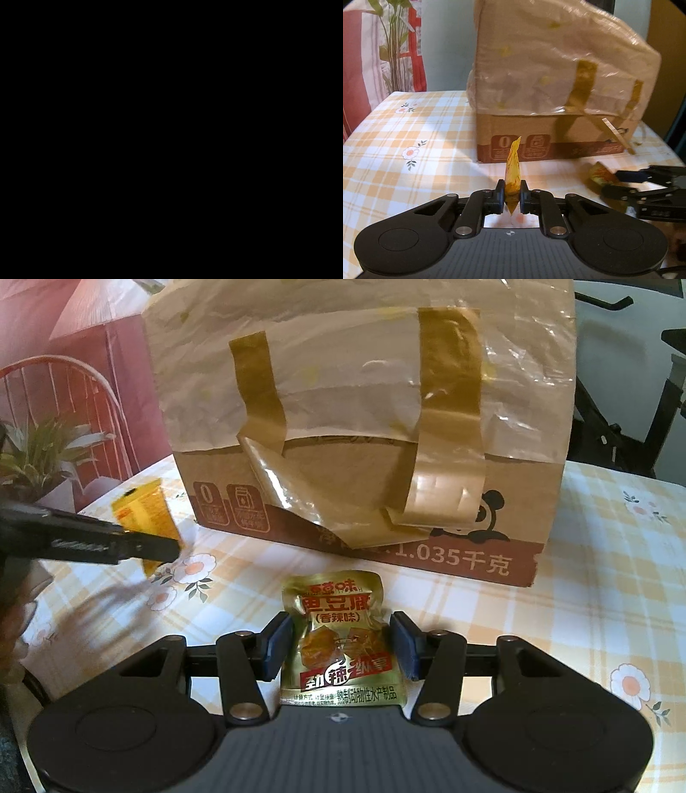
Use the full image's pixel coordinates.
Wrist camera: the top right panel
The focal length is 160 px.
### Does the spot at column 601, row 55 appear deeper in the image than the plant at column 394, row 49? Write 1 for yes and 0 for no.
0

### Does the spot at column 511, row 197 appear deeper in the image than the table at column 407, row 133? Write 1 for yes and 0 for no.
0

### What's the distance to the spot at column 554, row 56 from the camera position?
13.7 cm

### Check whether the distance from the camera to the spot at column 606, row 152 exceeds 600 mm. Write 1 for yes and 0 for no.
0

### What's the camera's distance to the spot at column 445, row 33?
83.5 cm

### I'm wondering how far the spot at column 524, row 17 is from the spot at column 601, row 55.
9.4 cm

